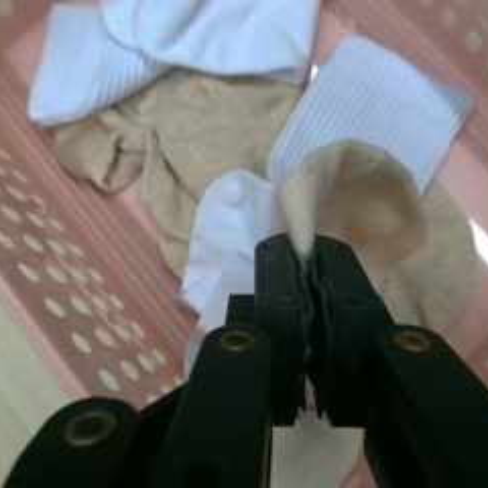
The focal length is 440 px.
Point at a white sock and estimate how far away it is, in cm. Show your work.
Location: (92, 70)
Edge pixels: (41, 58), (148, 85)
Span in the image = √((148 − 41)² + (85 − 58)²) = 110 px
Real span ≈ 5.6 cm
Depth = focal length × real span / span in the image = 440 × 5.6 / 110 = 22.4 cm
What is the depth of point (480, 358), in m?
0.19
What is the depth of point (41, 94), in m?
0.21
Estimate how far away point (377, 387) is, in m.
0.07
